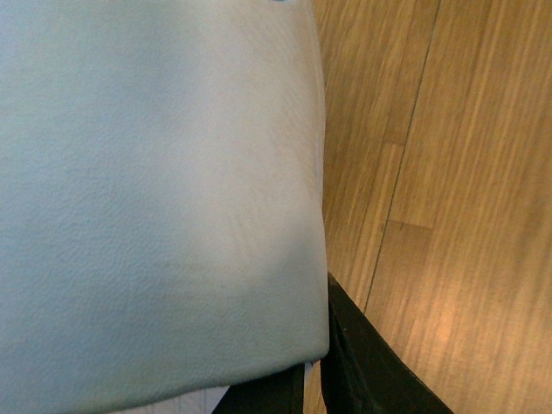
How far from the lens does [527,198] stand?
9.93 inches

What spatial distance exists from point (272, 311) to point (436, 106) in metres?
0.234

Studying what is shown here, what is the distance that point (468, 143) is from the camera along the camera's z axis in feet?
0.818

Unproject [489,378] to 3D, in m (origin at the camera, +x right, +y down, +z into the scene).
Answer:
(0.158, 0.127, 0.254)

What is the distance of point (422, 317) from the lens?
252 mm

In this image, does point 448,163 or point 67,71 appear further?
point 448,163

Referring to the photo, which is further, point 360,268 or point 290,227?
point 360,268

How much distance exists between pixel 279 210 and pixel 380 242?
19.6 cm

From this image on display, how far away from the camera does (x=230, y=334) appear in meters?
0.061

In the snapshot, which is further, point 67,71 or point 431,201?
point 431,201

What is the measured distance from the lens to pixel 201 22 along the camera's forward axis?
0.227ft

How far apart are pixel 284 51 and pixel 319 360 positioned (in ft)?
0.227

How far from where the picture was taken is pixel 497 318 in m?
0.254

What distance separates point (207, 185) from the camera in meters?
0.063

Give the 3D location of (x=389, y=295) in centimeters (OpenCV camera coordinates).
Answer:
(8.3, 6.4, 25.2)

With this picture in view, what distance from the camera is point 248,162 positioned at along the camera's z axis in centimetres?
6.8

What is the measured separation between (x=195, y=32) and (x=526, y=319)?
0.977 ft

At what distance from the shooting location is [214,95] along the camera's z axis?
0.220ft

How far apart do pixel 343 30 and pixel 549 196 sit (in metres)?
0.192

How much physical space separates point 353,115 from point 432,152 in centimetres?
6.3

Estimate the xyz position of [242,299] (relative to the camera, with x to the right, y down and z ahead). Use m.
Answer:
(-0.006, 0.017, 0.063)
